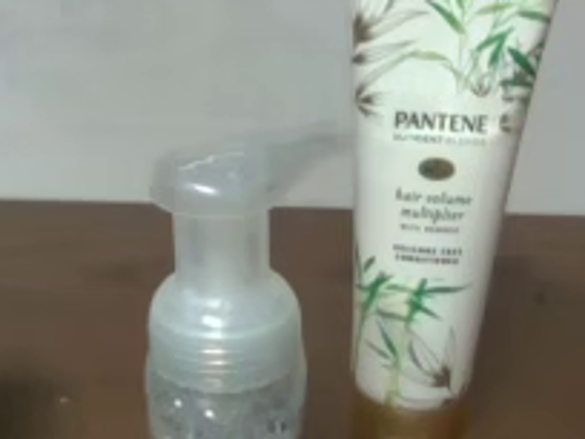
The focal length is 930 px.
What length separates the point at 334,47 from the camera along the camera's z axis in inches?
22.83

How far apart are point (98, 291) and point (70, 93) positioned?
0.15 metres

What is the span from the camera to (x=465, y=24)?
324 mm

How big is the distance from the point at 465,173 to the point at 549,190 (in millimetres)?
291

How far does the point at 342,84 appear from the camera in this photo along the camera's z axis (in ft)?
1.93

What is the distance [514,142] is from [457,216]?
1.29 inches

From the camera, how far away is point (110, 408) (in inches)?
16.23

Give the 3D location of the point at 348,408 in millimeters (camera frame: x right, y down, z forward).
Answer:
(25, 86, 417)

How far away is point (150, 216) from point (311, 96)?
0.13 m

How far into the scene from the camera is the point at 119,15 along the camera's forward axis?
579 millimetres

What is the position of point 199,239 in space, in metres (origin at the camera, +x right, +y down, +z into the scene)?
(-0.023, 0.005, 0.231)

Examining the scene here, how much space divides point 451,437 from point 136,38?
1.062 feet

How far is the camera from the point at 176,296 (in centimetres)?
23.6

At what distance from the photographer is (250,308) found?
233mm

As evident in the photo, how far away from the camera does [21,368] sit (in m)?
0.44

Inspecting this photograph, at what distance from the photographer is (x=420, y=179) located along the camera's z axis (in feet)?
1.12

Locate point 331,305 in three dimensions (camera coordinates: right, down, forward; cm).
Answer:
(2.0, 4.7, 50.4)

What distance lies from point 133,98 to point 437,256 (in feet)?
1.01
